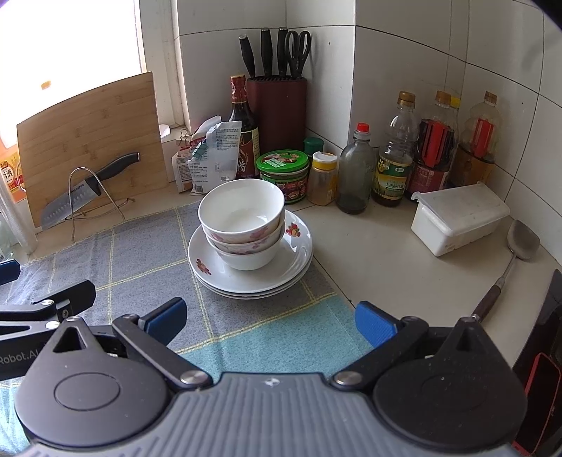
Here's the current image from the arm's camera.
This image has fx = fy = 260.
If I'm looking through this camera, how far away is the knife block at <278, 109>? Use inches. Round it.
Roughly 20 inches from the viewpoint.
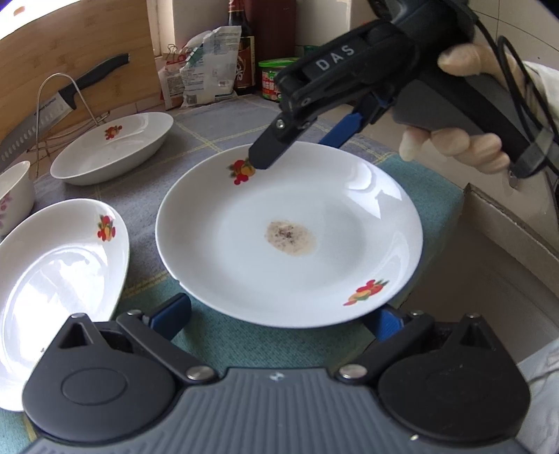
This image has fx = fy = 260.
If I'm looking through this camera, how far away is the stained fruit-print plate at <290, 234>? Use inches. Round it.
Roughly 8 inches from the viewpoint.
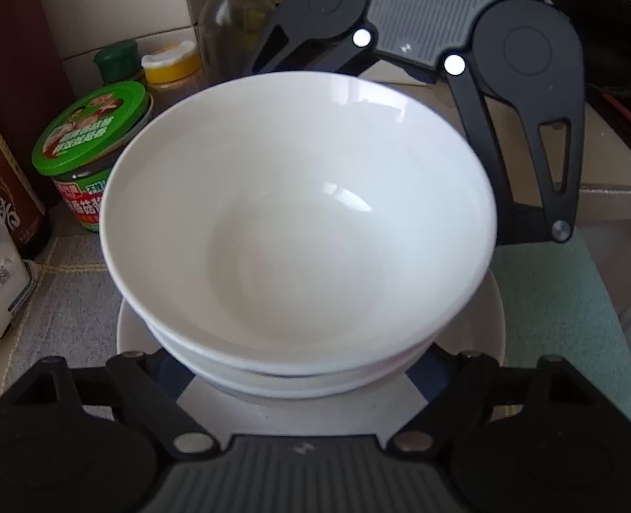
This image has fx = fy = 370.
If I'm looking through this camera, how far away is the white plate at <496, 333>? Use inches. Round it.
Roughly 6 inches from the viewpoint.
